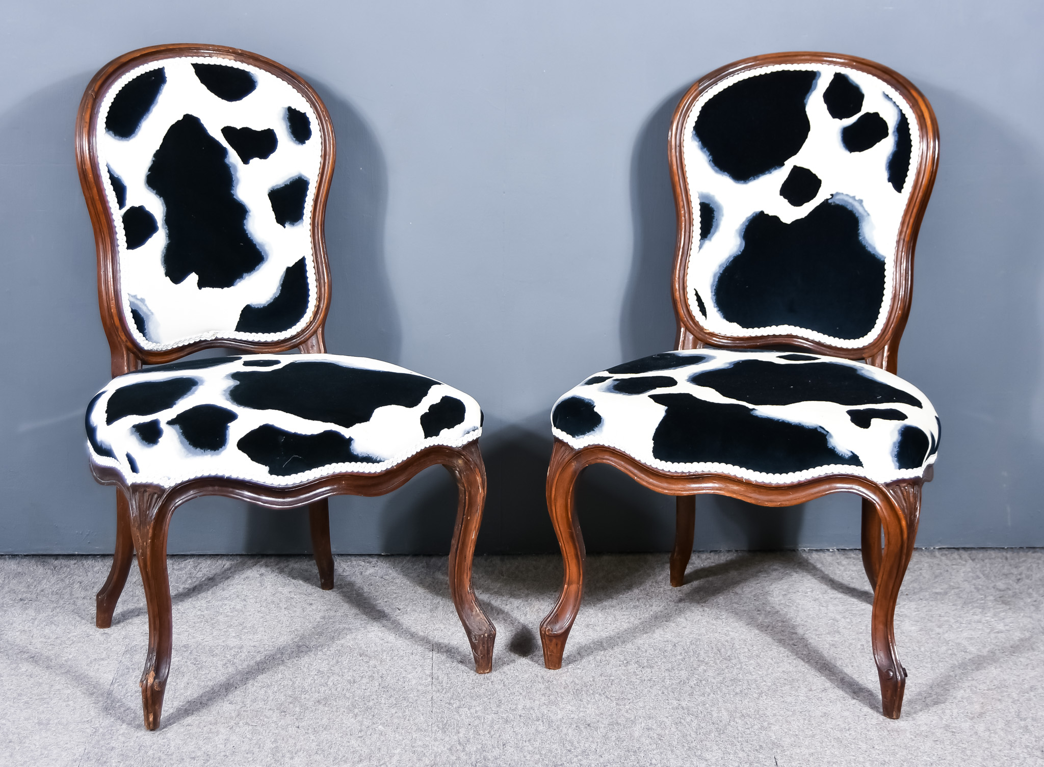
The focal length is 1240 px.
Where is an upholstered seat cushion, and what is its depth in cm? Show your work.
Location: (271, 420)
Endpoints: (87, 426), (481, 413)
Size in pixels = sqrt((481 - 87)^2 + (426 - 413)^2) = 394 px
Actual size: about 52.9 cm
Distance from the camera = focal length * actual size / size in pixels = 1240 * 52.9 / 394 = 166.5 cm
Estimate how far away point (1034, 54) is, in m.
2.083
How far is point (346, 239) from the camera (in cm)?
212.3
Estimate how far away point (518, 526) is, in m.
2.245
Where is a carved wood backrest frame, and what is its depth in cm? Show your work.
Location: (107, 232)
Endpoints: (167, 47), (205, 347)
Size in pixels = sqrt((205 - 167)^2 + (347 - 47)^2) = 302 px
Actual size: about 45.6 cm
Distance from the camera = focal length * actual size / size in pixels = 1240 * 45.6 / 302 = 187.2 cm
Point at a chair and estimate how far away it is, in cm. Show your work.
Location: (254, 290)
Endpoints: (160, 50), (327, 587)
Size in pixels = sqrt((327 - 160)^2 + (587 - 50)^2) = 562 px
Actual size: about 84.4 cm
Distance from the camera = focal length * actual size / size in pixels = 1240 * 84.4 / 562 = 186.2 cm
